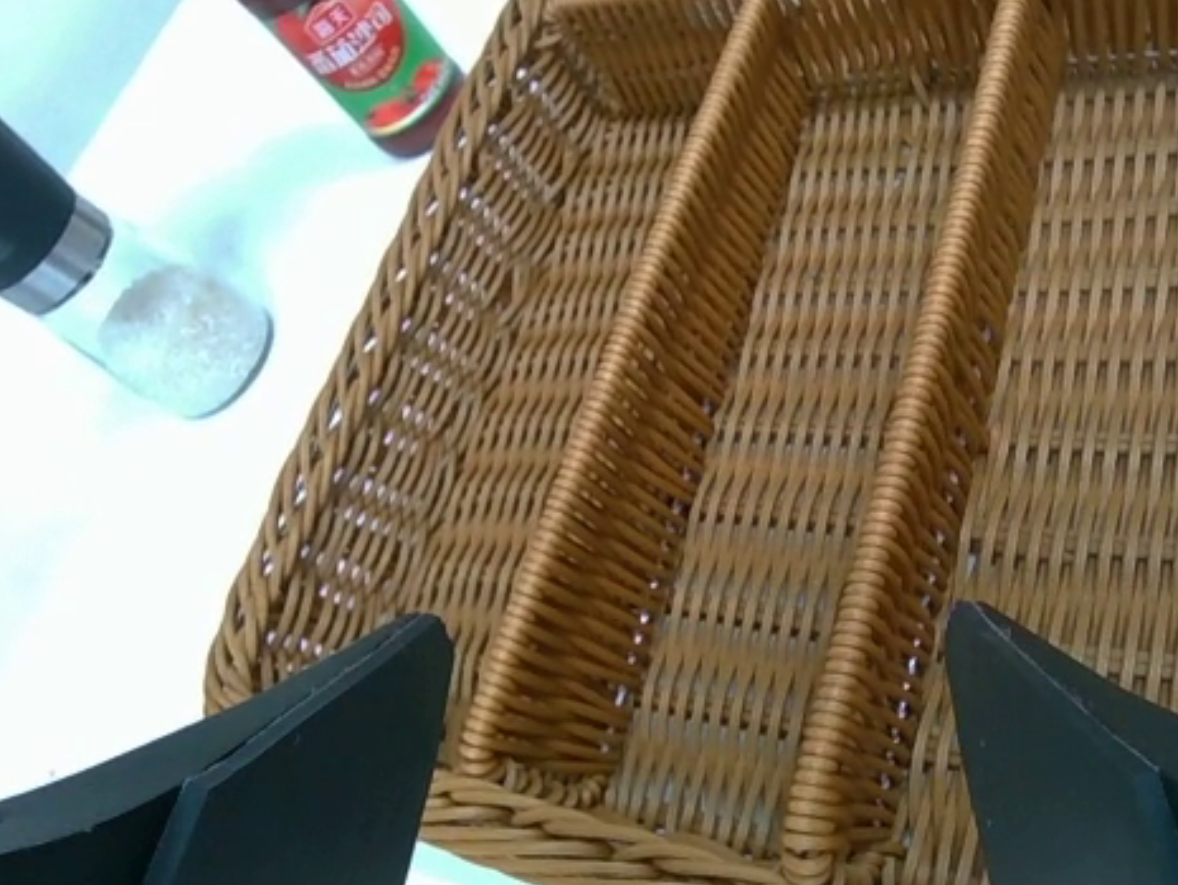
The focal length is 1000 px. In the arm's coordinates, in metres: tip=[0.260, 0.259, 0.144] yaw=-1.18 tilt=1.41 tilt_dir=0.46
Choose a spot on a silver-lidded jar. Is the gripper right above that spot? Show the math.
Silver-lidded jar: pixel (1, 224)
Where the gripper would land: (832, 737)
Error right in the picture ≈ -0.275 m
Error up in the picture ≈ 0.202 m
Picture right, in the arm's axes = (cos(yaw), sin(yaw)) = (cos(-1.18), sin(-1.18)) = (0.381, -0.925)
Picture up, in the arm's axes = (-sin(yaw), cos(yaw)) = (0.925, 0.381)
Move = error right · picture right + error up · picture up = -0.275 · (0.381, -0.925) + 0.202 · (0.925, 0.381) = (0.082, 0.331) m
Goal = tip + move = (0.260, 0.259) + (0.082, 0.331) = (0.342, 0.590) m
Length of the move = √(0.082² + 0.331²) = 0.341 m
Lined up (within 0.02 m)? 0.341 ≥ 0.02, so no
